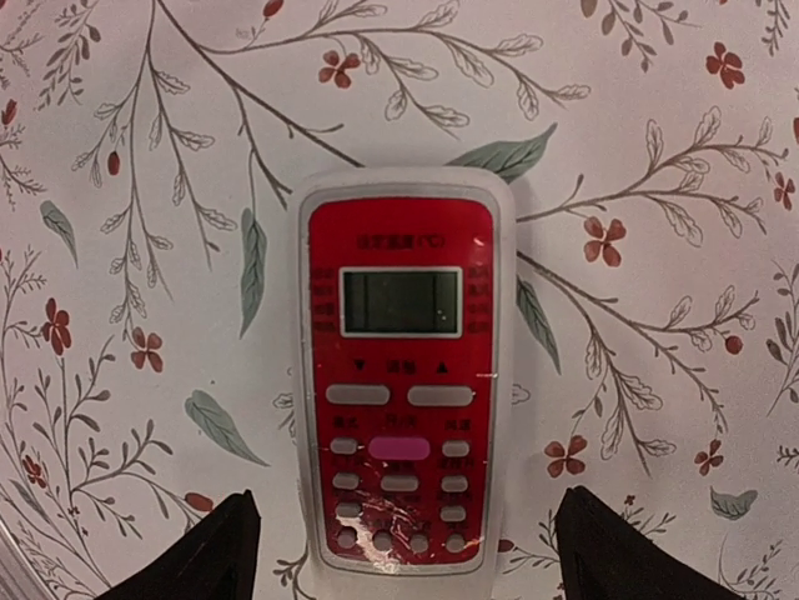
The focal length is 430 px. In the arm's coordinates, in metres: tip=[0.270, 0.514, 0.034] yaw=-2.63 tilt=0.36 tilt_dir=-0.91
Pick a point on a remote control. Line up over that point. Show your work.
Remote control: at (403, 253)
Spot straight below the gripper: (407, 506)
Offset right in the picture ≈ 0.001 m
Offset up in the picture ≈ 0.063 m
Picture right, in the arm's axes = (cos(yaw), sin(yaw)) = (cos(-2.63), sin(-2.63)) = (-0.872, -0.490)
Picture up, in the arm's axes = (-sin(yaw), cos(yaw)) = (0.490, -0.872)
Move = offset right × picture right + offset up × picture up = 0.001 × (-0.872, -0.490) + 0.063 × (0.490, -0.872) = (0.030, -0.055) m
New position = tip + move = (0.270, 0.514) + (0.030, -0.055) = (0.300, 0.459) m
Distance to move = √(0.030² + (-0.055)²) = 0.063 m
Lined up already (within 0.02 m)? 0.063 ≥ 0.02, so no
